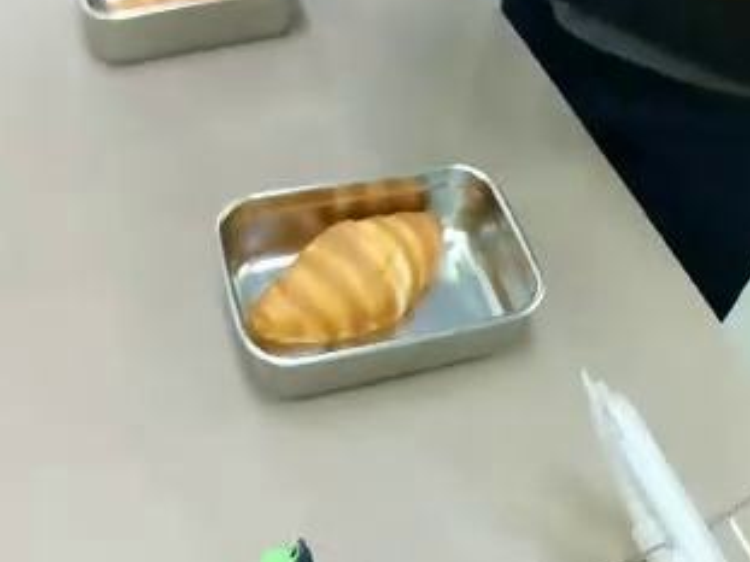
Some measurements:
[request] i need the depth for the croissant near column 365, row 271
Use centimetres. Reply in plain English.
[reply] About 52.7 cm from the camera.
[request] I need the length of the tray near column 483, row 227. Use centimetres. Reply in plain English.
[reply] I'd say 19.4 cm.
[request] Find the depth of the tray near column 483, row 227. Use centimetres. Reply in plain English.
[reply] About 59.3 cm from the camera.
